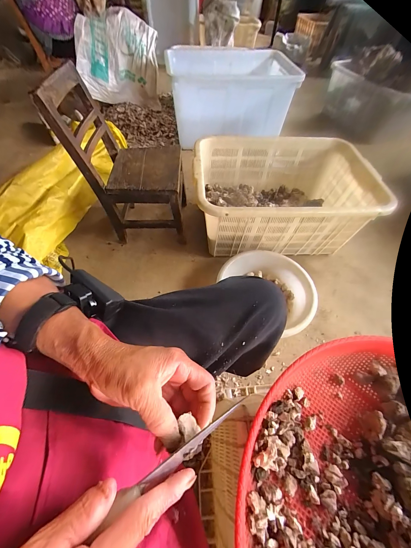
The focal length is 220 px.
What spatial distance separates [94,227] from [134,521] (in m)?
1.05

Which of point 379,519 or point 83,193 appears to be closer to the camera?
point 379,519

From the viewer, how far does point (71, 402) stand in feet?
0.74

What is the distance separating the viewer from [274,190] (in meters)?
1.01

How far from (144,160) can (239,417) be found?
2.713 feet

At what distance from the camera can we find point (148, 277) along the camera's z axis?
0.82 metres

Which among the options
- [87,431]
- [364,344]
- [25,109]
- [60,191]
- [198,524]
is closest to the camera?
[87,431]

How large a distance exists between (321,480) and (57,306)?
16.97 inches

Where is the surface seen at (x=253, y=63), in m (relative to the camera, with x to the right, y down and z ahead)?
(0.277, -1.218, 1.293)

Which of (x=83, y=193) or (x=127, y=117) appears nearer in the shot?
(x=83, y=193)

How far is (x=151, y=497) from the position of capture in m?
0.17

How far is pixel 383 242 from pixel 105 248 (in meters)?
1.20

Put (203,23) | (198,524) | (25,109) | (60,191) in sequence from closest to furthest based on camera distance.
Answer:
(198,524)
(60,191)
(25,109)
(203,23)

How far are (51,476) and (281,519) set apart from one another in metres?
0.30

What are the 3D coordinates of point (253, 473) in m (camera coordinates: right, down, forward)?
(0.068, 0.284, 0.319)

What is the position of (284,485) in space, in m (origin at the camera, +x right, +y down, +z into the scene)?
(0.113, 0.304, 0.322)

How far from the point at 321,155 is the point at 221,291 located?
0.94 metres

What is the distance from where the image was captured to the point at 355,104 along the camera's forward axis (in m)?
1.53

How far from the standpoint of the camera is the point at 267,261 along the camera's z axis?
814mm

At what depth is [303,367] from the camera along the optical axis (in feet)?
1.32

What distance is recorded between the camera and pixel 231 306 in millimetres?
336

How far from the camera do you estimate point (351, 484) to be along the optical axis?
13.08 inches

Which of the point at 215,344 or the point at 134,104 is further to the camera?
the point at 134,104
